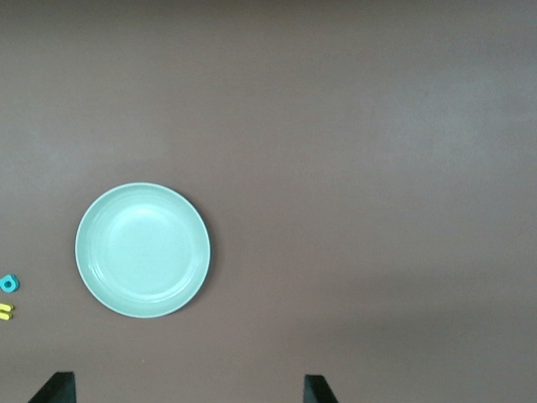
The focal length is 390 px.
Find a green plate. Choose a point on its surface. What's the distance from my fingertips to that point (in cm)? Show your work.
Where the fingertips would meet: at (193, 383), depth: about 16.4 cm
Green plate: at (141, 236), depth: about 58.3 cm
Ahead = object depth - fingertip depth = 58.3 - 16.4 = 41.9 cm
Right of the fingertips: about -10.5 cm
Down from the fingertips: about -6.9 cm
Straight-line distance = sqrt(ahead^2 + right^2 + down^2) = sqrt(41.9^2 + (-10.5)^2 + (-6.9)^2) = 43.7 cm
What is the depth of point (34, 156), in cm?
58.0
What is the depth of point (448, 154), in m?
0.56
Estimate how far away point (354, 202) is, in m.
0.57
